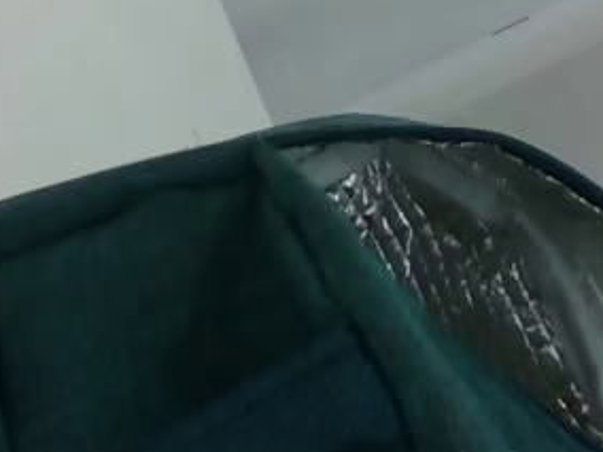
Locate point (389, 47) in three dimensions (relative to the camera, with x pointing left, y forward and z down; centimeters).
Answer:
(-7.8, 114.9, -15.8)

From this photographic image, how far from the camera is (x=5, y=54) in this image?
1.698 ft

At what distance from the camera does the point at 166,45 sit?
0.699 m

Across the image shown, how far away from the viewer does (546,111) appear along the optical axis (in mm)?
1466

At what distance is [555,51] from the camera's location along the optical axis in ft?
4.661

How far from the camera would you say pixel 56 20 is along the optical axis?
0.577 m

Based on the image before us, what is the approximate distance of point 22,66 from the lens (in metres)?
0.527

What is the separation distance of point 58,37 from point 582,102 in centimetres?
98.2

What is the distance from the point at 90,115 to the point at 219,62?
215 millimetres

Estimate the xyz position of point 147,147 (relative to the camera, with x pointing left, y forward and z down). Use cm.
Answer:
(7.4, 61.6, -3.8)

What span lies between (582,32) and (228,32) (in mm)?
663

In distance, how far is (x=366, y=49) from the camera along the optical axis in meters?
1.127

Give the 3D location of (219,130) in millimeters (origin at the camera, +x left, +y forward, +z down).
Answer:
(46, 725, -54)

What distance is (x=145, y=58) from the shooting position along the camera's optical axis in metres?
0.661

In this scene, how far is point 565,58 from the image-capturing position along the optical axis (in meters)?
1.458

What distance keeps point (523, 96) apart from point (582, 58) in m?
0.076
